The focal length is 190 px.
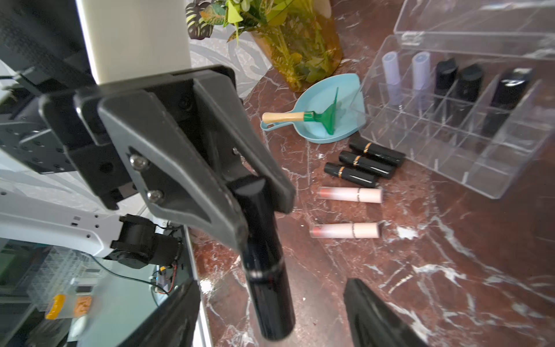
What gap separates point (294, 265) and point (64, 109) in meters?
0.300

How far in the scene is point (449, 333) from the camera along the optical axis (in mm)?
188

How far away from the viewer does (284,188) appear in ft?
0.273

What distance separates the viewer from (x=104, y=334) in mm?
526

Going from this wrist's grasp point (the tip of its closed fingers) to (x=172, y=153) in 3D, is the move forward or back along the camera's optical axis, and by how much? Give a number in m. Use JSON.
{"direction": "back", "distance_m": 0.018}

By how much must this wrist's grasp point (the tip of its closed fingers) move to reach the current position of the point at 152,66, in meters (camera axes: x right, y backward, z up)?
(-0.067, -0.015, 0.107)

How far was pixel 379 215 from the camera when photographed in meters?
0.265

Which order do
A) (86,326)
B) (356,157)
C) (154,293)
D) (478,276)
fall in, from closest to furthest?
(478,276) → (356,157) → (154,293) → (86,326)

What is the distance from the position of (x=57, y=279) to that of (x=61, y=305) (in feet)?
0.303

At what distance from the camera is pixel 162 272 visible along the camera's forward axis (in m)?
0.469

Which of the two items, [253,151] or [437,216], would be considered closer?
[253,151]

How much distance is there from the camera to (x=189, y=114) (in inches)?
4.42

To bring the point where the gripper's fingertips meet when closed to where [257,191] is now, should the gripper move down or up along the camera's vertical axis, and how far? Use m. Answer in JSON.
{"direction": "up", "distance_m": 0.044}

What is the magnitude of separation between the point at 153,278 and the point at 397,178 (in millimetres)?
574

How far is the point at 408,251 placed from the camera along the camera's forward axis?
0.231 meters

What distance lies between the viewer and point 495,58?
192 mm

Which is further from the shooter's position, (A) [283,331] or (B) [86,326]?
(B) [86,326]

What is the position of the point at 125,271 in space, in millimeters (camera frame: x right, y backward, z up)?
(-448, -599, -277)

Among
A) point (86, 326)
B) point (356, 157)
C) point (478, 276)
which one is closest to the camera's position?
point (478, 276)

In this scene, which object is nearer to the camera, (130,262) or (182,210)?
(182,210)

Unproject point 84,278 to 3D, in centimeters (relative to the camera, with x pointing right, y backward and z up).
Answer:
(-62.6, -65.5, -32.3)

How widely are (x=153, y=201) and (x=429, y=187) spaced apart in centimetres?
29.8

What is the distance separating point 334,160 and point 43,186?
0.812 meters

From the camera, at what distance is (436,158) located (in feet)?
0.827

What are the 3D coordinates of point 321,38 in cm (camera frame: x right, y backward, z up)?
(10.1, -39.0, 25.4)

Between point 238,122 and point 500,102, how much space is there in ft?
0.876

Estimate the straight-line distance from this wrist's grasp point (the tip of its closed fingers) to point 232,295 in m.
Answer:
0.302
